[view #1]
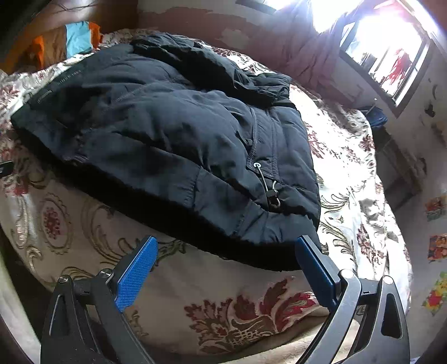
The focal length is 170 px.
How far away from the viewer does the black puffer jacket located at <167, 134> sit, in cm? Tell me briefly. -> Estimated at 14.3 cm.
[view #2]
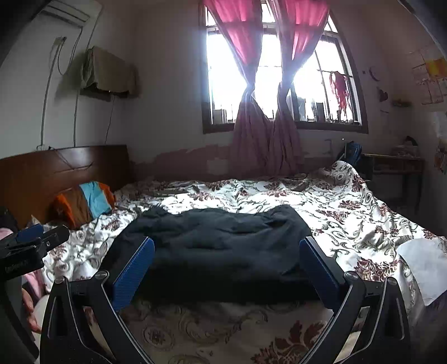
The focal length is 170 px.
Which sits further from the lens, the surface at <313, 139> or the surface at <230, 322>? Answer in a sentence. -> The surface at <313, 139> sits farther back.
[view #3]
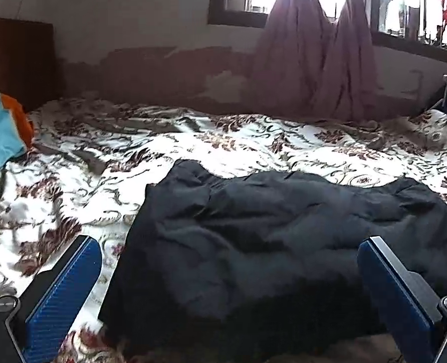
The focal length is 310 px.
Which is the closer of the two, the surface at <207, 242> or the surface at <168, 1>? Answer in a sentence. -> The closer one is the surface at <207, 242>.
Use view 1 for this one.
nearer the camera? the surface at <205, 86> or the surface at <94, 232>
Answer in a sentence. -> Pretty sure it's the surface at <94, 232>.
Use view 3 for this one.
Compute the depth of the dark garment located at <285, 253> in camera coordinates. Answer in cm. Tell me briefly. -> Somewhere near 34.3 cm.
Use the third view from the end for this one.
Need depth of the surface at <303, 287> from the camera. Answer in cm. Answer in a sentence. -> Its depth is about 14.8 cm.
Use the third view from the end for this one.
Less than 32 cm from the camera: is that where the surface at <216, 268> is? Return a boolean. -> True
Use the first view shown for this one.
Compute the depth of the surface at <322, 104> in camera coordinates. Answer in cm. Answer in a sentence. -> It's roughly 93.1 cm from the lens.
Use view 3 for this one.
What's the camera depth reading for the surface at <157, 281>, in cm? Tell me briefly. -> Around 31.9 cm.
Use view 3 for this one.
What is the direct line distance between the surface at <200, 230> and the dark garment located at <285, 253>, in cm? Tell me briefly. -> About 10.9 cm, straight-line.
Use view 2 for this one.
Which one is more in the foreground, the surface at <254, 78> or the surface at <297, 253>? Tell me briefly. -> Should be the surface at <297, 253>.
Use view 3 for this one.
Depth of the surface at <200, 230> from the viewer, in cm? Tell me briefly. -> Close to 38.5 cm.
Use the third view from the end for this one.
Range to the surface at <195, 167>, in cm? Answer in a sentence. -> The surface at <195, 167> sits about 13.9 cm away.
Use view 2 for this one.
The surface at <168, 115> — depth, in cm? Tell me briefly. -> Approximately 156.5 cm.
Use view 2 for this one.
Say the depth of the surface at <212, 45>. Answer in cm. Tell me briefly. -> About 135.2 cm.
